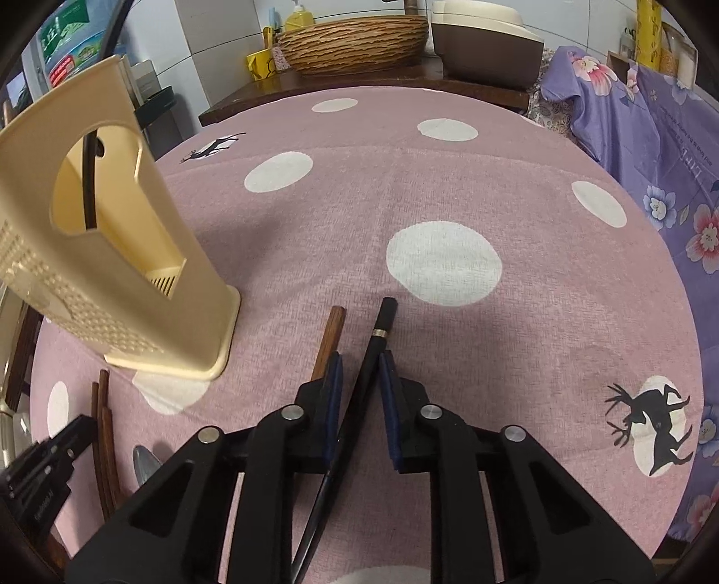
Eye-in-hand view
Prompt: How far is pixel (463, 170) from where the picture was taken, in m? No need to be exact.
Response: 0.21 meters

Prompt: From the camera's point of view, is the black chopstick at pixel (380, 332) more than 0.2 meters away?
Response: no

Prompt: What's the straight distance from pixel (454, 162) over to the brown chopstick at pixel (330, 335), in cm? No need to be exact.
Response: 19 centimeters

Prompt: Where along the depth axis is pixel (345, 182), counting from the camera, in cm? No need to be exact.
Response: 22 centimeters

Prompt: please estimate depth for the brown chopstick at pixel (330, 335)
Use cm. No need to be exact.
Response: 14 centimeters

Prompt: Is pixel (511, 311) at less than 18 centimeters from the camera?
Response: yes

